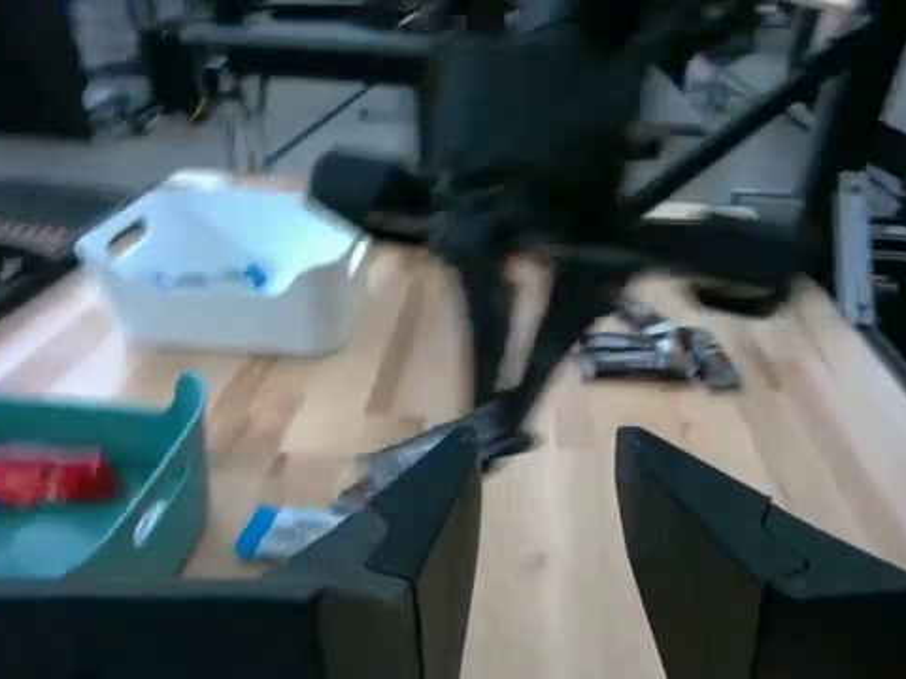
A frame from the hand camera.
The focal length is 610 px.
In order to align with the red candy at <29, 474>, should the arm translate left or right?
left
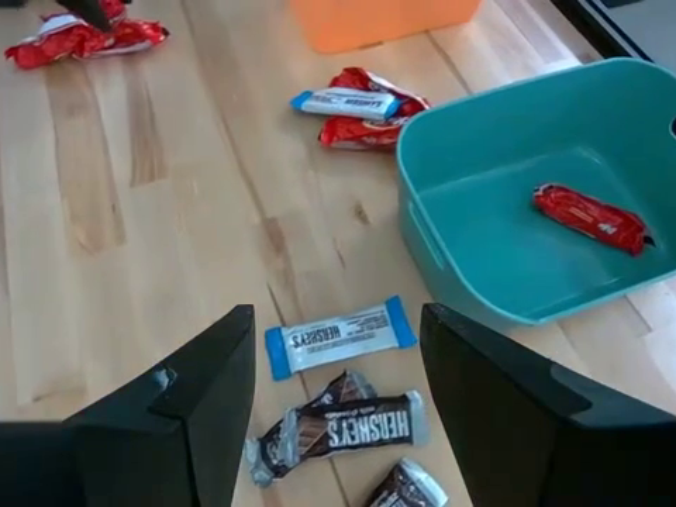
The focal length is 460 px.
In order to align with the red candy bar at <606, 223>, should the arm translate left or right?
right
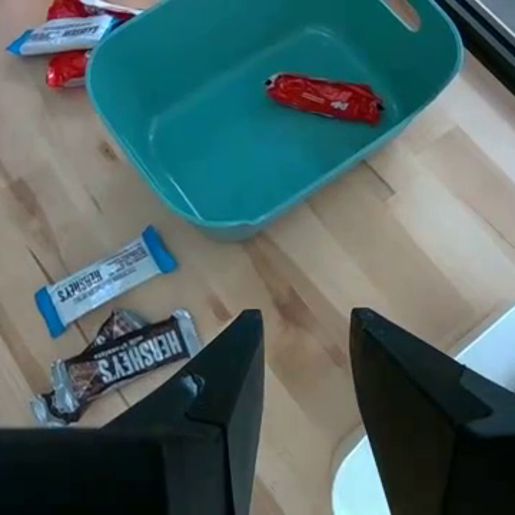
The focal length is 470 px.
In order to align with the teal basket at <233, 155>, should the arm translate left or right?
left
